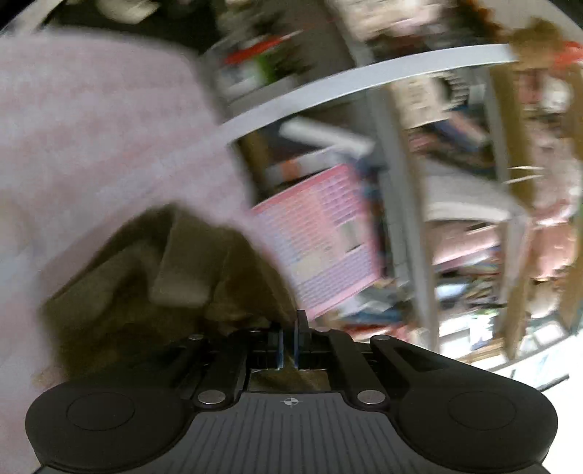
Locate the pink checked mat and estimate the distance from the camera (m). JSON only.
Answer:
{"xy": [90, 139], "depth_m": 0.192}

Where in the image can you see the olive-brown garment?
(152, 284)

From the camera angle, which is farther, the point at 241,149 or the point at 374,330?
the point at 374,330

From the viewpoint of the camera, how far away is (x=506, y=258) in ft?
1.799

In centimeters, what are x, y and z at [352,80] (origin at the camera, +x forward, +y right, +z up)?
(39.4, 10.3, 29.4)

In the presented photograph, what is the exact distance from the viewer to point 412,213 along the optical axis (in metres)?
0.608

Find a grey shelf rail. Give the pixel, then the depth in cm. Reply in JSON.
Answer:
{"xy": [364, 80], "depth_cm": 39.1}

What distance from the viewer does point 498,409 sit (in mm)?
44

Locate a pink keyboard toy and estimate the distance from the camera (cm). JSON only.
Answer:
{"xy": [320, 248], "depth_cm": 56.6}

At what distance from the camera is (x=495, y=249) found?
0.578 m

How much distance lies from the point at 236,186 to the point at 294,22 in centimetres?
53.3

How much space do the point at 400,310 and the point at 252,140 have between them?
0.681 m

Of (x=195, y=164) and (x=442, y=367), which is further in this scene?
(x=195, y=164)

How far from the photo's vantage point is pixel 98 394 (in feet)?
0.165

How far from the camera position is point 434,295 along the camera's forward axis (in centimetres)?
59.5

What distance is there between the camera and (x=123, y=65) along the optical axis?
0.772ft

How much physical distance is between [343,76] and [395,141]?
0.656 ft

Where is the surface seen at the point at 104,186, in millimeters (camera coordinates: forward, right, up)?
(206, -175, 61)

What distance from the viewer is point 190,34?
0.333 metres

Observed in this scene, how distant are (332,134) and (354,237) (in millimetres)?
231
